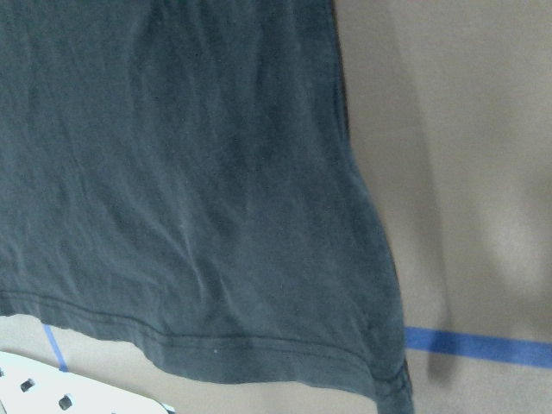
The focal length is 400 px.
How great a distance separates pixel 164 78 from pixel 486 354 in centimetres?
16.3

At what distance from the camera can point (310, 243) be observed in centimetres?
15.7

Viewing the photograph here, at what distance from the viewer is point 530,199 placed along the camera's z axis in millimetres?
117

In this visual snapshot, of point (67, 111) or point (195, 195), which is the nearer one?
point (195, 195)

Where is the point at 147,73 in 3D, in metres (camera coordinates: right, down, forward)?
(-0.056, -0.056, 0.171)

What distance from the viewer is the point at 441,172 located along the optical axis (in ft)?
0.416

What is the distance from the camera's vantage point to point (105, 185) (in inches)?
8.33

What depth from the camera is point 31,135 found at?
23.1 centimetres

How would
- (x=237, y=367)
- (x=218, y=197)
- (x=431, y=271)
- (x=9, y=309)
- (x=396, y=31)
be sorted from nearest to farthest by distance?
1. (x=396, y=31)
2. (x=431, y=271)
3. (x=218, y=197)
4. (x=237, y=367)
5. (x=9, y=309)

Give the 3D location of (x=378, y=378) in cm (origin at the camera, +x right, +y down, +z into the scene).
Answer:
(4.0, 6.9, 15.8)

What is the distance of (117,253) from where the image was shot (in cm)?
22.7

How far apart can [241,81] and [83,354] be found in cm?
26.0

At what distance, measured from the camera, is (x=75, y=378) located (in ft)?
1.038

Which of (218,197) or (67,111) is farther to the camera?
(67,111)

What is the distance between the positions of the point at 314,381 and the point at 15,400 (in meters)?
0.326

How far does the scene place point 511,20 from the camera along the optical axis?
0.346ft

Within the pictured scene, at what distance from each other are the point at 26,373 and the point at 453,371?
1.188 feet

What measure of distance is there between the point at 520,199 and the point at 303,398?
13.8cm

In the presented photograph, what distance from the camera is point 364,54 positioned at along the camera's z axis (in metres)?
0.126

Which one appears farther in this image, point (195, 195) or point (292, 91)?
point (195, 195)

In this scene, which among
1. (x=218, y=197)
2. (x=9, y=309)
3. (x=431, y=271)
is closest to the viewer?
(x=431, y=271)

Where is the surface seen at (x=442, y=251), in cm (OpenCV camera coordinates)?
(5.6, 1.5, 13.5)

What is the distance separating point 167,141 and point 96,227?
0.086 metres
